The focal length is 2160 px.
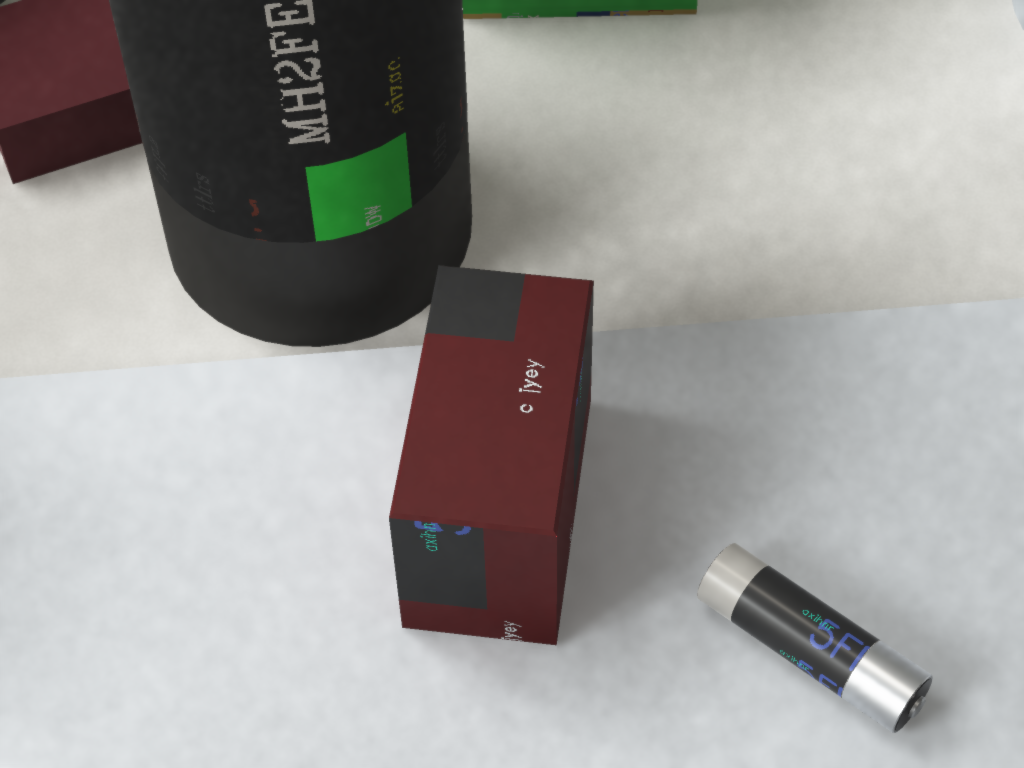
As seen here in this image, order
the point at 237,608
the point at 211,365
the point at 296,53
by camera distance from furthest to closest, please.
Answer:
the point at 211,365 → the point at 237,608 → the point at 296,53

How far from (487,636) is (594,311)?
0.325 feet

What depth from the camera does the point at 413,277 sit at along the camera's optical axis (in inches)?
20.09

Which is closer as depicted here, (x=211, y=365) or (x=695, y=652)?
(x=695, y=652)

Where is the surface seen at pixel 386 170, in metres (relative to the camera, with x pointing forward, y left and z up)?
(0.474, 0.027, 0.047)

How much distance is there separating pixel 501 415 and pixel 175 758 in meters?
0.098

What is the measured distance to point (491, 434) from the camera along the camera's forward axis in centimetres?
43.2

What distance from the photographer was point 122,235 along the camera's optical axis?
0.538 metres

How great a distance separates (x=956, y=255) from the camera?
0.530 m

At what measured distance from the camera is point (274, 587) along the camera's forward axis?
1.531 ft

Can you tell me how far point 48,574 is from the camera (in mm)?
469

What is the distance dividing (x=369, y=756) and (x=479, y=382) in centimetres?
8.0

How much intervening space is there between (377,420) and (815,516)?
0.101 meters

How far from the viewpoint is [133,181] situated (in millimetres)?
548

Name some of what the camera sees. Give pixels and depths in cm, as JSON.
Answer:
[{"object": "battery", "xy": [815, 637], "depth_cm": 44.2}]

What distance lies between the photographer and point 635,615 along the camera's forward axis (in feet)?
1.513

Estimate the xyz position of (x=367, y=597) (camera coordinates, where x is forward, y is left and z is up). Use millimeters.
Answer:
(465, 31, -46)

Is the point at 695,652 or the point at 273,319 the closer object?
the point at 695,652
